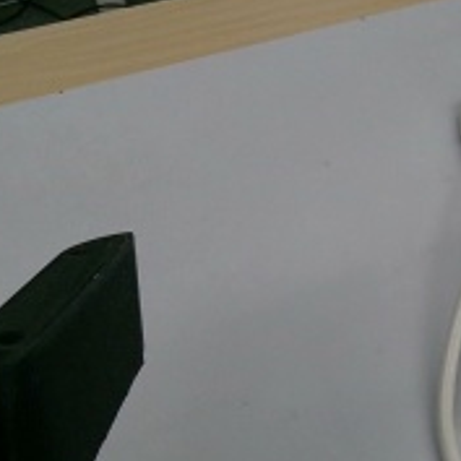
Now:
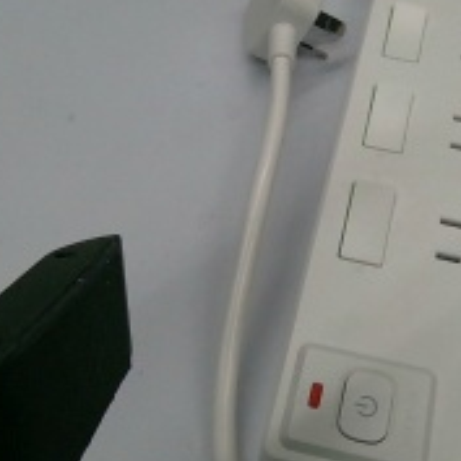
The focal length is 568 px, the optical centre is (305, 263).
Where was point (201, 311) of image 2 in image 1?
[422, 316]
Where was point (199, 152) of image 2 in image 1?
[420, 203]
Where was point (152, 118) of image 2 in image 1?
[386, 173]
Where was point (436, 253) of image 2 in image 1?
out of view
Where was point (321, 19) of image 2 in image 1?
out of view
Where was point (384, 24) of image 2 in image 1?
out of view
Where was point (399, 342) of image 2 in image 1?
out of view
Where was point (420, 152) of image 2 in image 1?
out of view
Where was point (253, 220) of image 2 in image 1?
out of view
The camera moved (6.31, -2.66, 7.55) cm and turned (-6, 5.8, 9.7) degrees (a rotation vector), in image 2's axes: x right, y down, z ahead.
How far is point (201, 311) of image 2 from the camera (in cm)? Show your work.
In image 1: (422, 316)
Lens distortion: small
Corrected for the turn = (422, 316) rotated by (6, -5.8, -9.7) degrees = (365, 241)
Disparity in x = 365 − 201 = 164 px
Pixels from centre = 365 − 305 = 60 px
Depth = (focal length × move right − pixels from centre × move ahead) / disparity = (568 × 6.31 − 60 × 7.55) / 164 = (3584.08 − 453) / 164 = 3131.08 / 164 = 19.1 cm
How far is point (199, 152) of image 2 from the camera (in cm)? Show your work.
In image 1: (420, 203)
Lens distortion: small
Corrected for the turn = (420, 203) rotated by (6, -5.8, -9.7) degrees = (346, 130)
Disparity in x = 346 − 199 = 147 px
Pixels from centre = 346 − 305 = 41 px
Depth = (focal length × move right − pixels from centre × move ahead) / disparity = (568 × 6.31 − 41 × 7.55) / 147 = (3584.08 − 309.55) / 147 = 3274.53 / 147 = 22.3 cm
